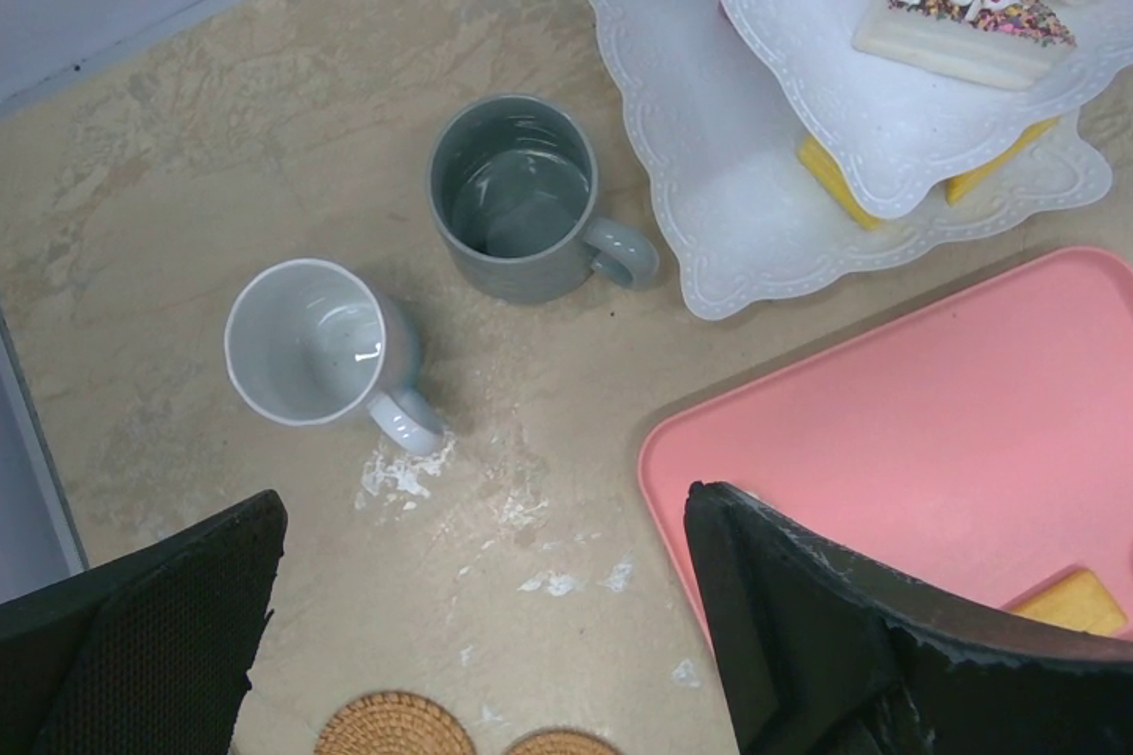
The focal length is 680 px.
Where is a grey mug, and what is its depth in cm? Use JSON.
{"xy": [513, 173], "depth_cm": 40.8}
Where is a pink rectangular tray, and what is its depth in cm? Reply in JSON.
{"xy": [968, 444], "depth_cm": 39.3}
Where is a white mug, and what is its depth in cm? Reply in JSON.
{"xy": [323, 357], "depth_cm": 43.2}
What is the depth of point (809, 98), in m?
0.27
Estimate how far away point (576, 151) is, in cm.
36.8
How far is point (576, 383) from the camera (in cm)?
42.0
